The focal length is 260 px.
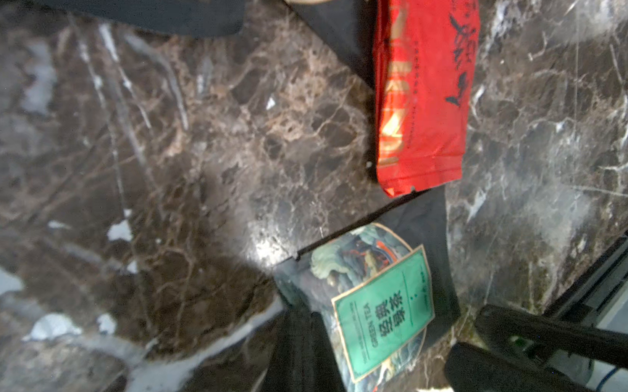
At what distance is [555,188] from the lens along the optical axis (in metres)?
0.187

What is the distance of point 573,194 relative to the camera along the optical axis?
20.2 cm

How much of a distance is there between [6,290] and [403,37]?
13.0 cm

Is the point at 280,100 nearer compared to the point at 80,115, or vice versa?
the point at 80,115

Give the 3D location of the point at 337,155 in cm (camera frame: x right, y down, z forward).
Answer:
(0.9, -1.5, 9.8)

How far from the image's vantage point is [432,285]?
0.429ft

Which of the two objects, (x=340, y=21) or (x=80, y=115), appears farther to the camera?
(x=340, y=21)

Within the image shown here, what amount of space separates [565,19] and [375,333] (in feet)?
0.700

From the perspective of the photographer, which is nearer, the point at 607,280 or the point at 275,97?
the point at 275,97

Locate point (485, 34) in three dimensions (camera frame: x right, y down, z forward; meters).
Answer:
(0.086, -0.076, 0.126)

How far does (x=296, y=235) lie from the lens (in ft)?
0.312

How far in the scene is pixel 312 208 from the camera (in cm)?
9.7

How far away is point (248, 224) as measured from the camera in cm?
8.6

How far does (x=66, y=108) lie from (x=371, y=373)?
13.8 centimetres

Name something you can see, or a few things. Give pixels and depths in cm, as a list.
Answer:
- green-labelled sachet (381, 311): 11.4 cm
- long red sachet (423, 74): 9.3 cm

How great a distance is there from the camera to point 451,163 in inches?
4.69

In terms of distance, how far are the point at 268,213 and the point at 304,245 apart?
0.019 meters

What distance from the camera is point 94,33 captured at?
5.9 cm
